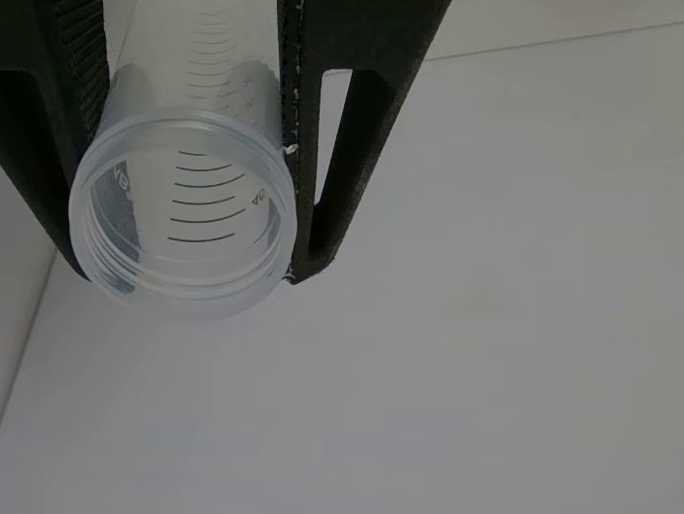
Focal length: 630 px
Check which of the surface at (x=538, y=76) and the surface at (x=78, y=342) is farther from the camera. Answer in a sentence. Seen from the camera, of the surface at (x=538, y=76) and the surface at (x=78, y=342) the further one is the surface at (x=538, y=76).
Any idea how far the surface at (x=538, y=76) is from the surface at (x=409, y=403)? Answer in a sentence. The vector from the surface at (x=538, y=76) to the surface at (x=409, y=403) has a length of 22.3 centimetres.
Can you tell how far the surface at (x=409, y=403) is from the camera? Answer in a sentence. The range from the camera to the surface at (x=409, y=403) is 27.3 centimetres.
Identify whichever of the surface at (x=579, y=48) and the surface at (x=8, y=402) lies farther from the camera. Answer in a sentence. Of the surface at (x=579, y=48) and the surface at (x=8, y=402), the one farther from the camera is the surface at (x=579, y=48).
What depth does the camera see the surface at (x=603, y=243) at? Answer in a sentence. From where the picture was taken, the surface at (x=603, y=243) is about 31.1 centimetres away.
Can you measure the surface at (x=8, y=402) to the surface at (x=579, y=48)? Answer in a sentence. Measured in 3D, the distance from the surface at (x=8, y=402) to the surface at (x=579, y=48) is 38.2 centimetres.
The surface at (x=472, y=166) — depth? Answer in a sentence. The camera is separated from the surface at (x=472, y=166) by 35.3 centimetres.
